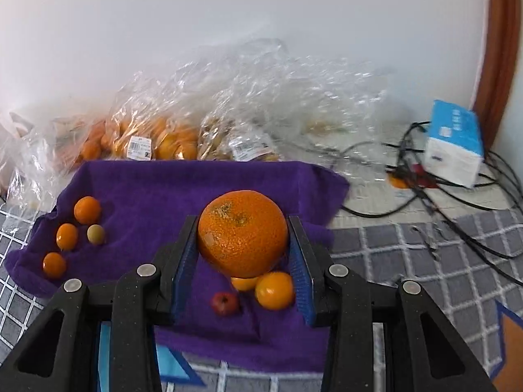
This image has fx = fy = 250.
Operator: In a left-right flipped copy of this picture, which side would the small green fruit at pixel (95, 233) be on relative to the small red fruit at pixel (224, 302), left or right?
Robot: right
Operator: Which side should I shove the blue-white box at pixel (452, 148) from, right or left, so it slides out of the frame across the more distant side edge?
Robot: right
Operator: Someone told to hand over the left one of the large orange at pixel (242, 238) and the small green fruit at pixel (95, 233), as seen in this photo, gives the large orange at pixel (242, 238). Was that wrong?
Robot: yes
Operator: Say the blue-white box at pixel (452, 148) is blown rightward. Does it drift toward the middle or the edge of the image?
Robot: the edge
